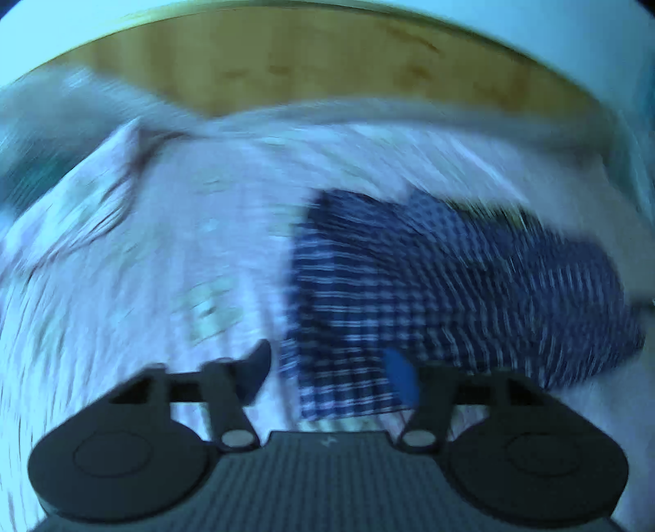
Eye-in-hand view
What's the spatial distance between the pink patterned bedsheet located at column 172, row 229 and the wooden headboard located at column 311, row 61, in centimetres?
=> 32.7
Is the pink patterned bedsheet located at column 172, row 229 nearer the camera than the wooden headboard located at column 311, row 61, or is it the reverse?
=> pink patterned bedsheet
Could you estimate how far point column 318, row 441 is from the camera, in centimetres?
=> 6.2
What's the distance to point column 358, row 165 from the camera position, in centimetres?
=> 39.1
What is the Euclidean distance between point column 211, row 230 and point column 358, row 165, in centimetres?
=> 21.3
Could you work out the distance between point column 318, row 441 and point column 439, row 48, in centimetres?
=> 58.3
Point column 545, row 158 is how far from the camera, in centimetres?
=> 53.3
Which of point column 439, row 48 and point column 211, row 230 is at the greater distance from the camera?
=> point column 439, row 48
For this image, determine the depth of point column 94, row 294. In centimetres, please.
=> 23.4
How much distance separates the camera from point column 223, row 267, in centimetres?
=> 26.9
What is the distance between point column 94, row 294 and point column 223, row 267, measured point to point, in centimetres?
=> 13.9
